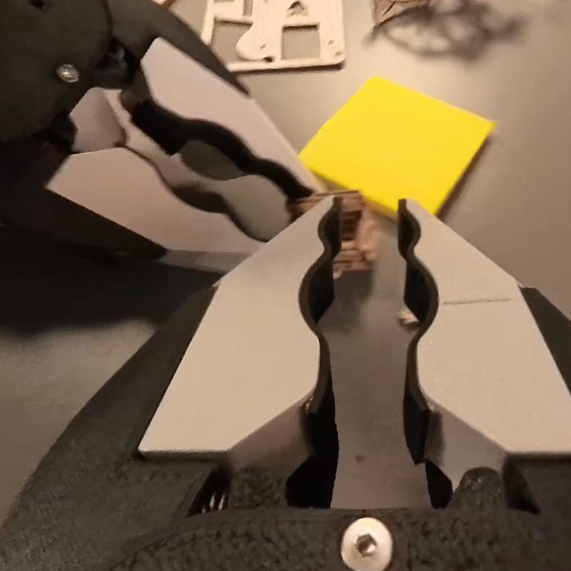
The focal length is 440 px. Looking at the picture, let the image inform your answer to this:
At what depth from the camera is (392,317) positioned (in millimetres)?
191

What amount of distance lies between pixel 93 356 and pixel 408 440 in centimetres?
13.7

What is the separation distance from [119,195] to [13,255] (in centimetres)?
10.7

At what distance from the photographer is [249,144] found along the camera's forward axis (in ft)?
0.597

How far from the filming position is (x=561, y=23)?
9.54 inches

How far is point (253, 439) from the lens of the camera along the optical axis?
70mm

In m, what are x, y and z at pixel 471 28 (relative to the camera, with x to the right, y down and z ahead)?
(0.122, -0.168, 0.254)

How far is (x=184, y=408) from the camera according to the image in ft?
0.252

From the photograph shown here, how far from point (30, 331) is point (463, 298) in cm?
19.8

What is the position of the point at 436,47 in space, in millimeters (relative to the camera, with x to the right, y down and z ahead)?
(97, -151, 252)

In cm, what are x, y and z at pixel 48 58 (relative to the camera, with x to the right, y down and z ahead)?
(-7.2, -7.3, 15.1)

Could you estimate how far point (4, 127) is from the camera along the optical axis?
0.479 feet

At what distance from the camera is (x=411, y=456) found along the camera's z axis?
166 millimetres

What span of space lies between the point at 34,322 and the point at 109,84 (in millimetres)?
112

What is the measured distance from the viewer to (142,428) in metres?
0.076

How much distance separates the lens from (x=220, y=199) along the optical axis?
234 millimetres
